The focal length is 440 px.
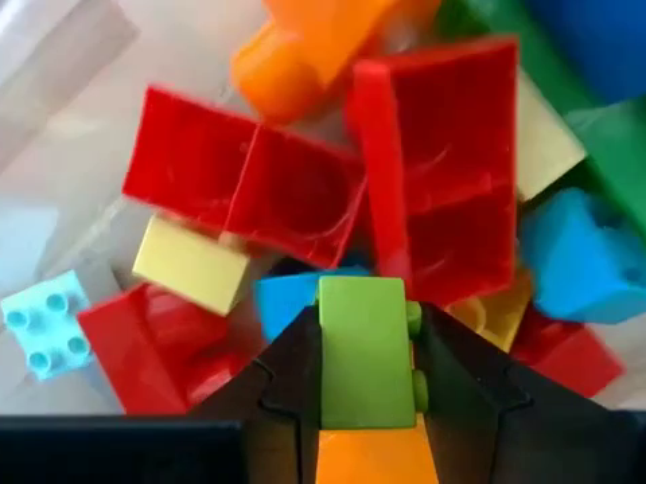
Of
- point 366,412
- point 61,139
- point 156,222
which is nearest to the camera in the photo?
point 366,412

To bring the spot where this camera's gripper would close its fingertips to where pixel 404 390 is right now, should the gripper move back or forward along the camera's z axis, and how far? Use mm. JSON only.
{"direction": "back", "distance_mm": 21}

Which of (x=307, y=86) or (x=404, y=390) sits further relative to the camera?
(x=307, y=86)

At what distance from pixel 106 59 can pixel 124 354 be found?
4.12 inches

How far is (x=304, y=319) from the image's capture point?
96 millimetres

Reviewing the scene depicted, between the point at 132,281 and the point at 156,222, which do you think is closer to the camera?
the point at 156,222

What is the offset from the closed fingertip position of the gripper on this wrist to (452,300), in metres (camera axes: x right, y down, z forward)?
(0.021, -0.005, 0.000)

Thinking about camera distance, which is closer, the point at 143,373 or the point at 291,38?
the point at 291,38

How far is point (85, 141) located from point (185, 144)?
68 millimetres

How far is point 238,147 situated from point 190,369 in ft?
0.229

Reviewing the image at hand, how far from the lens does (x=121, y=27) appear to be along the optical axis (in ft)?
0.510

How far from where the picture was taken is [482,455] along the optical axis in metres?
0.064

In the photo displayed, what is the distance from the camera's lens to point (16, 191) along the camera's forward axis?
0.557 feet

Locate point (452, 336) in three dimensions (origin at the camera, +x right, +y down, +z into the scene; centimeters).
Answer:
(2.5, 1.9, 8.5)

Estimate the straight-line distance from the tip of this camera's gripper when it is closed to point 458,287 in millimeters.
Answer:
25

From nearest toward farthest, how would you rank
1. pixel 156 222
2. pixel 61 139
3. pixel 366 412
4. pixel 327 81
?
pixel 366 412 < pixel 327 81 < pixel 156 222 < pixel 61 139

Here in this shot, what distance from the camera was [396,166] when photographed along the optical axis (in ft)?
0.304

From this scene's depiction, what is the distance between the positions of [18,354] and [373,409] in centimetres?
16.8

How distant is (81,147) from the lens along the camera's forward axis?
16.4 centimetres

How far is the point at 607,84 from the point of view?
0.102 m

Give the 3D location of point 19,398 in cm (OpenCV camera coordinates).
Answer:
(-13.0, 6.7, 18.6)

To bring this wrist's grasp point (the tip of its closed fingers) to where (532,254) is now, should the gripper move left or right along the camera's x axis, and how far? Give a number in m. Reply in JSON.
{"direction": "right", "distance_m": 0.050}

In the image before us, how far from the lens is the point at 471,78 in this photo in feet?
0.308

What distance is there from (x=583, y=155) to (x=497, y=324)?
2.03 inches

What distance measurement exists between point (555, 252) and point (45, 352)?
0.555 ft

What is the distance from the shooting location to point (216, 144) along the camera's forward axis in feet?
0.389

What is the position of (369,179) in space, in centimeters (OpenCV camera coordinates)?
(1.1, -1.5, 10.2)
